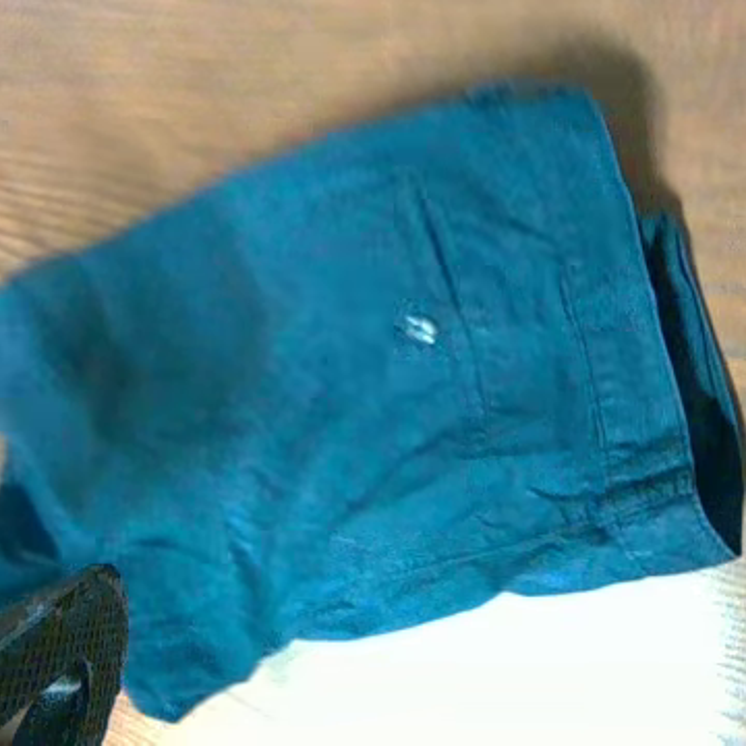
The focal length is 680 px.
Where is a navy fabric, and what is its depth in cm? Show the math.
Location: (361, 394)
Endpoints: (251, 168), (383, 630)
Size in the image = √((383 - 251)² + (630 - 168)²) = 480 px
True size ≈ 26.8 cm
Depth = focal length × true size / size in the image = 680 × 26.8 / 480 = 38.0 cm
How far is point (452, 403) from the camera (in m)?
0.344
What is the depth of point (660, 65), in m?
0.328
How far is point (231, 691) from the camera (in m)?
0.447
